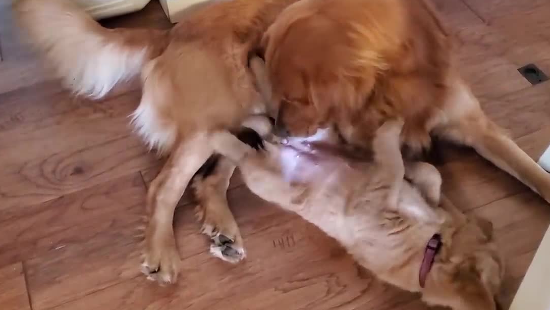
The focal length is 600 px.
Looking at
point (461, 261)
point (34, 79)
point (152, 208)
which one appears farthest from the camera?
point (34, 79)

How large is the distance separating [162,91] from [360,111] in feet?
1.78

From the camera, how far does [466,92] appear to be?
156 cm

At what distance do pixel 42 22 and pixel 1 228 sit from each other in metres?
0.60

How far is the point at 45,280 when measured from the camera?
4.74 feet

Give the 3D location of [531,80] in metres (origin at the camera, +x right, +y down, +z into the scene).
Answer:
(0.80, -0.23, 1.84)

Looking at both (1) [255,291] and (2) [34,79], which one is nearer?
(1) [255,291]

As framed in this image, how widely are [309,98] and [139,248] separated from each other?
578 millimetres

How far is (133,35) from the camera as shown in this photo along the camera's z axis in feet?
5.53

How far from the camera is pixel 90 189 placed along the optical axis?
1.62m

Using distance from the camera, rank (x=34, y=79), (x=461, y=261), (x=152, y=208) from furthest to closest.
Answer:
(x=34, y=79) > (x=152, y=208) > (x=461, y=261)

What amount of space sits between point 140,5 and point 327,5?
0.96 metres

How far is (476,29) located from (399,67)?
0.80 meters

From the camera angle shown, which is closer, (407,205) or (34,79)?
(407,205)

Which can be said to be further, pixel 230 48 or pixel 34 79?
pixel 34 79

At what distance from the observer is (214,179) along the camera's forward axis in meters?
1.59

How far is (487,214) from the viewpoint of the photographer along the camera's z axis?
1544 millimetres

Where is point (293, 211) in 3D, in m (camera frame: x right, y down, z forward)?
(0.05, 0.15, 1.57)

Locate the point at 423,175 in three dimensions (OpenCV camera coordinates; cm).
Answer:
(37, 5, 146)

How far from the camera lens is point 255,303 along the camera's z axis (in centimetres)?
140

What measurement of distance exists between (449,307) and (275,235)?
46 cm

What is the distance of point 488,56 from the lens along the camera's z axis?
75.7 inches

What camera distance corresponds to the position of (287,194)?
1440 mm
